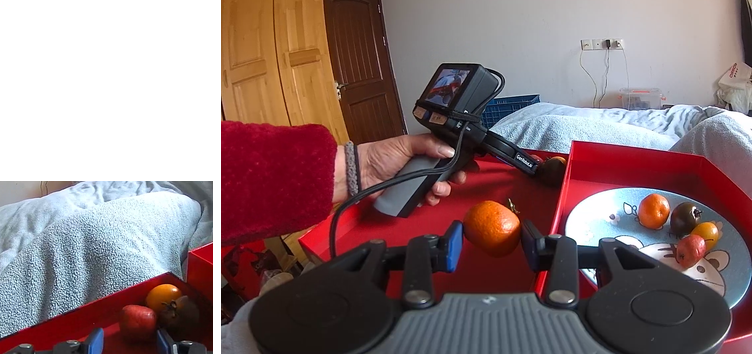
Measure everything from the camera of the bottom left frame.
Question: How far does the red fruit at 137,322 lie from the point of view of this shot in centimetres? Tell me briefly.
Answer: Looks like 15.0 cm.

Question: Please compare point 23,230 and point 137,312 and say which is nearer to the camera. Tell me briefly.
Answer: The closer one is point 137,312.

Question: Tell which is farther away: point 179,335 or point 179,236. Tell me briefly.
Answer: Point 179,236 is further away.

